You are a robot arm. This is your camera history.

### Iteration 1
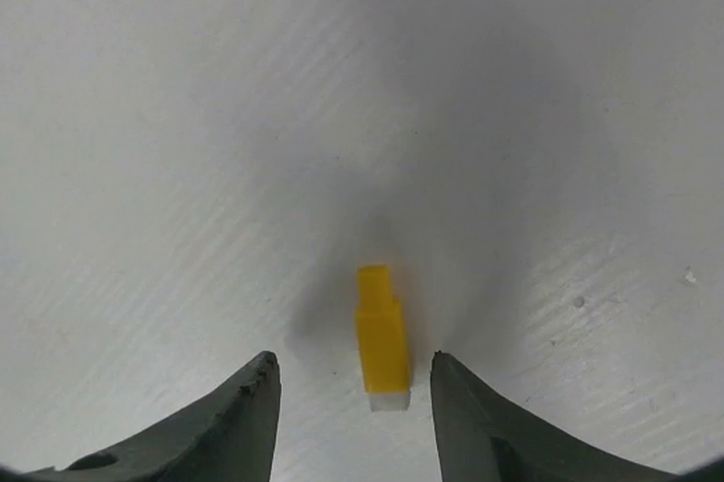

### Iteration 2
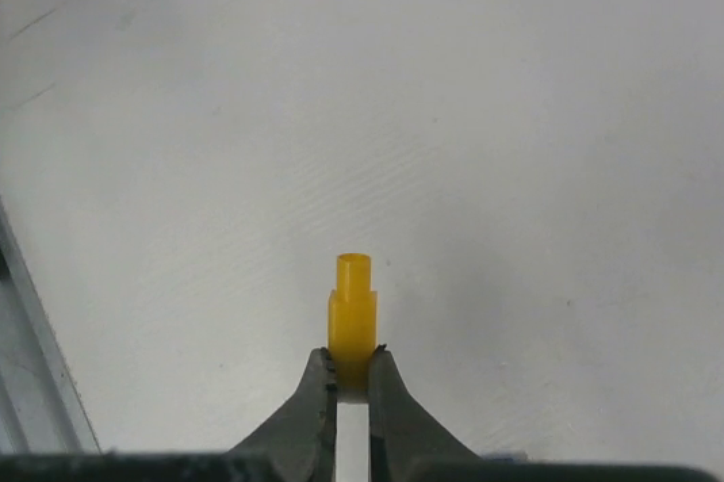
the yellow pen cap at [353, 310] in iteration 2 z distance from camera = 14 cm
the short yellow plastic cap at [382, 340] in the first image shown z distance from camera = 14 cm
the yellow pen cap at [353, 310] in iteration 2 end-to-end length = 4 cm
